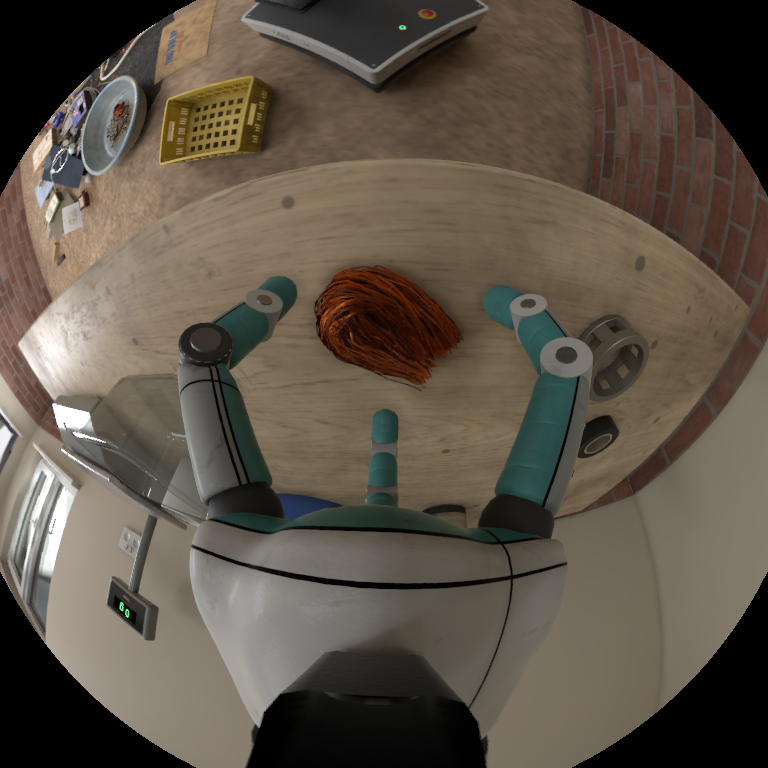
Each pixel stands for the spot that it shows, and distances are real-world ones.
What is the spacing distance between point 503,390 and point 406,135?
0.967 metres

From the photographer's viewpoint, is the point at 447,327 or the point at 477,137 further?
the point at 477,137

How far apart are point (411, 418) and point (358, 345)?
0.102 m

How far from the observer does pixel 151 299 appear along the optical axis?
0.448 ft

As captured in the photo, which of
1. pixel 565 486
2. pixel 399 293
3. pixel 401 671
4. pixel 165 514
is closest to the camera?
pixel 401 671

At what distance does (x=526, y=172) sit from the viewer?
0.640 metres

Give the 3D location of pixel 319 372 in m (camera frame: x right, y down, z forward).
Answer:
(-0.048, -0.009, 0.187)

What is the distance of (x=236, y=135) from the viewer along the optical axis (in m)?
0.533

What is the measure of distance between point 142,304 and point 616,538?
108.5 cm

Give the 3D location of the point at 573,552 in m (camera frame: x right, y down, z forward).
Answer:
(0.515, 0.458, 0.458)

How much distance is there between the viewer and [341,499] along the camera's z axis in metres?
0.370

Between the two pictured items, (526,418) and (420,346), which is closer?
(526,418)

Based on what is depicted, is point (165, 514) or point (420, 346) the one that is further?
point (165, 514)

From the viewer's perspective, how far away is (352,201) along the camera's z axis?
0.105 metres

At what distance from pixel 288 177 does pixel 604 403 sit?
1.071 ft

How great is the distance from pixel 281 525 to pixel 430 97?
1.126m

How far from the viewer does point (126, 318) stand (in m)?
0.145

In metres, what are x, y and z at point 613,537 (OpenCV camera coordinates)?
(0.685, 0.458, 0.449)

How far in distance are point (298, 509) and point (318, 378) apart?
0.874 feet

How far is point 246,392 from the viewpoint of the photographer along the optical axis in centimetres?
20.5

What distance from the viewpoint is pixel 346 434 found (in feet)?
0.791

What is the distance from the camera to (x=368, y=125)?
574 millimetres

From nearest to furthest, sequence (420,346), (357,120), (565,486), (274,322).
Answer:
(565,486) → (274,322) → (420,346) → (357,120)
